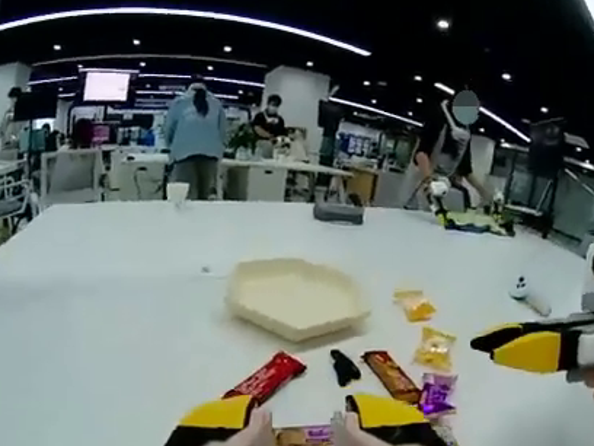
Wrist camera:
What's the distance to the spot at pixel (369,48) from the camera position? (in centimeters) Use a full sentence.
The spot at pixel (369,48) appears at a camera distance of 389.9 centimeters.

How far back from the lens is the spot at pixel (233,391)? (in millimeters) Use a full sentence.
Seen from the camera, the spot at pixel (233,391) lies at a depth of 248 millimeters.

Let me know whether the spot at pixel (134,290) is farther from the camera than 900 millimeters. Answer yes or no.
No

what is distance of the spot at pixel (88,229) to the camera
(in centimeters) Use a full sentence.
The distance between the lens and the spot at pixel (88,229) is 63.8 centimeters.

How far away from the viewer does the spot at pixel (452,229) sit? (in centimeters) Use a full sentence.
The distance from the camera to the spot at pixel (452,229) is 115.6 centimeters.

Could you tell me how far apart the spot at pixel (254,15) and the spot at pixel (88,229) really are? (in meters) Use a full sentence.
The direct distance between the spot at pixel (254,15) and the spot at pixel (88,229) works out to 3.636 meters.

